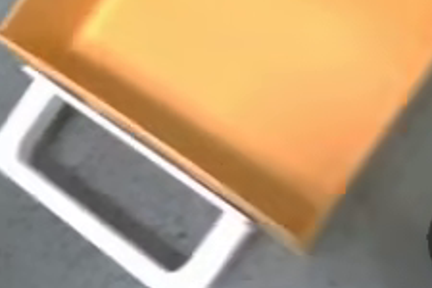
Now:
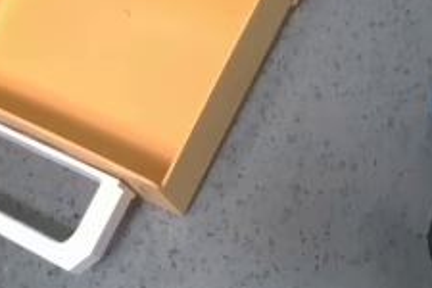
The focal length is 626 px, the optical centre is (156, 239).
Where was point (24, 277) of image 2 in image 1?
out of view
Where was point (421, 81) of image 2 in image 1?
out of view
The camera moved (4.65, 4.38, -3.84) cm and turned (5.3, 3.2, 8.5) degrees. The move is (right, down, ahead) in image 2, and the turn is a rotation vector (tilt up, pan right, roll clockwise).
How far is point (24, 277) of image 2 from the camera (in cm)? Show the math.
Same point in image 1: out of view, so can't triangulate
Depth by eye ~ 38.6 cm
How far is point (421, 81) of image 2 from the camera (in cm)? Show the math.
Same point in image 1: out of view, so can't triangulate
Depth by eye ~ 35.6 cm
